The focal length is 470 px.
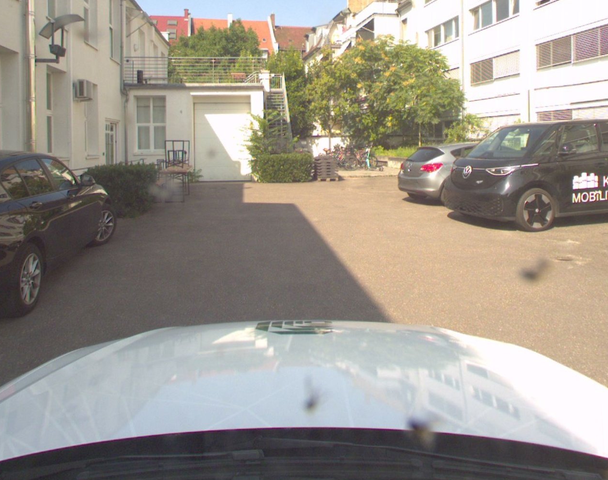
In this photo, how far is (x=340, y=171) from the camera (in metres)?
21.2

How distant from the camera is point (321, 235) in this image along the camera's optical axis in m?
7.64

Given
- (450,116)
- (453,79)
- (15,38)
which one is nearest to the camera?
(15,38)

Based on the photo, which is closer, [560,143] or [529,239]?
[529,239]

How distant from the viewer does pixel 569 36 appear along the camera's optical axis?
738 inches

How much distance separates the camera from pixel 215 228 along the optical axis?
26.9ft

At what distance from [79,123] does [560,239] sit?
1266cm

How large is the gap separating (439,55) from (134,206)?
2135 centimetres

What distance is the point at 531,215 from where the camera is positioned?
8086 mm

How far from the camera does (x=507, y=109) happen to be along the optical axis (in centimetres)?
2312

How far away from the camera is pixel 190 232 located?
25.4 feet

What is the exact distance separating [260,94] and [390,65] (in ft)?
31.7

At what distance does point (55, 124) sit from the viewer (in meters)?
12.5

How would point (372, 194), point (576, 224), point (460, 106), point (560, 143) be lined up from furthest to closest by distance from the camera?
1. point (460, 106)
2. point (372, 194)
3. point (576, 224)
4. point (560, 143)

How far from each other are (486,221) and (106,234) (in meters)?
6.72

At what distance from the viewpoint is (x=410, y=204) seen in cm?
1136

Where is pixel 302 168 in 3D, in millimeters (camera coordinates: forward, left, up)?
(17710, 69, 2699)

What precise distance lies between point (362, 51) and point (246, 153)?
996cm

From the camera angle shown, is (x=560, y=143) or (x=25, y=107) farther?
(x=25, y=107)

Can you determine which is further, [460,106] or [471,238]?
[460,106]

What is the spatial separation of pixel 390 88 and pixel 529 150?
18.8 meters

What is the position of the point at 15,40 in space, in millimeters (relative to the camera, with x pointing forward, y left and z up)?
(9388, 6332, 4264)

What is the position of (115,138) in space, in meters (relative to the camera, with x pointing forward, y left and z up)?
(17.93, 7.52, 3.94)
